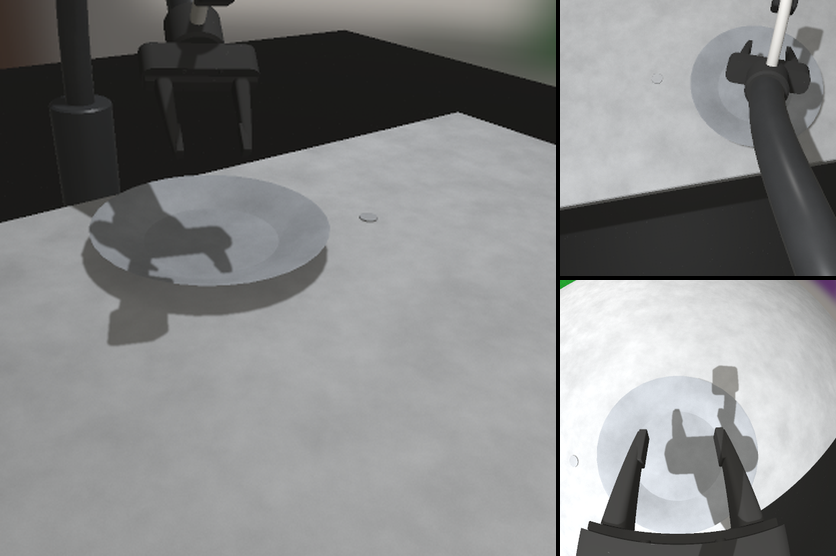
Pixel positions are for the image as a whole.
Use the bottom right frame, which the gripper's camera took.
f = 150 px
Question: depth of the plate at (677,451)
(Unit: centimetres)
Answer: The depth is 20.8 centimetres.

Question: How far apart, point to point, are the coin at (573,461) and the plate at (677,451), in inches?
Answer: About 7.0 inches, straight-line.

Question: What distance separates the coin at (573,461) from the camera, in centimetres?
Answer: It's roughly 17.9 centimetres from the lens.

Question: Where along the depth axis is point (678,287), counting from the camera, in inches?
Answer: The camera is 11.5 inches from point (678,287).

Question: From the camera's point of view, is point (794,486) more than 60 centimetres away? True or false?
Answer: true

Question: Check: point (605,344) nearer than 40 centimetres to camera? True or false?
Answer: true

